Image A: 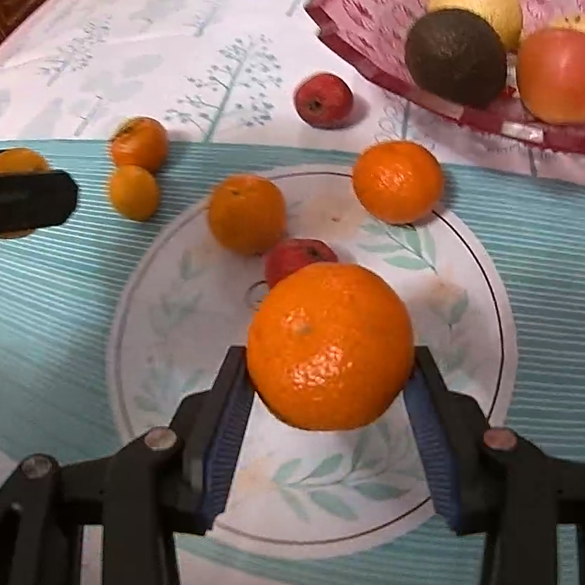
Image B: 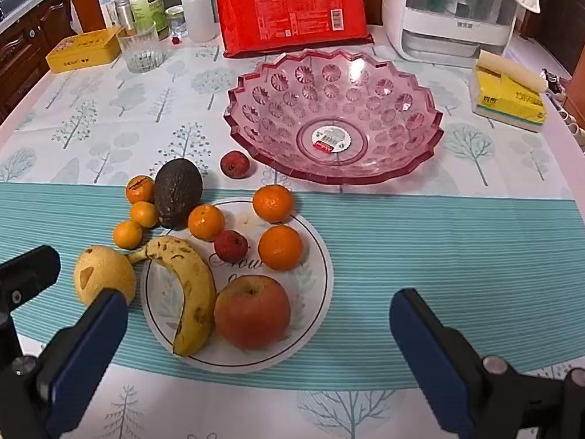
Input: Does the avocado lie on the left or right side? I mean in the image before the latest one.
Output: right
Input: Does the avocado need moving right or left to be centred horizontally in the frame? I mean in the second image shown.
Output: right
